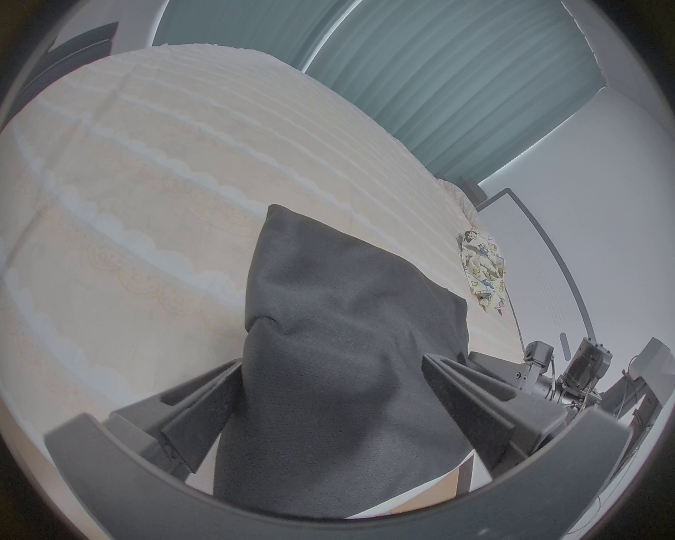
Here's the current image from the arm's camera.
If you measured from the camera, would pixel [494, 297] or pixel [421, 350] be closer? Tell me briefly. In the depth comparison of pixel [494, 297] and pixel [421, 350], the closer one is pixel [421, 350].
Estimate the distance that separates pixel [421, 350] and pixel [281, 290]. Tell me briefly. A string stretched from pixel [421, 350] to pixel [281, 290] would measure 13.5 centimetres.
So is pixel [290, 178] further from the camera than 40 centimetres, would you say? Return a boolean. false
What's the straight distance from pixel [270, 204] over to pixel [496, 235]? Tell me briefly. distance from pixel [270, 204] to pixel [496, 235] is roughly 158.2 centimetres
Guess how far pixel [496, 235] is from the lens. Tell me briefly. Pixel [496, 235] is at a depth of 109.0 centimetres.
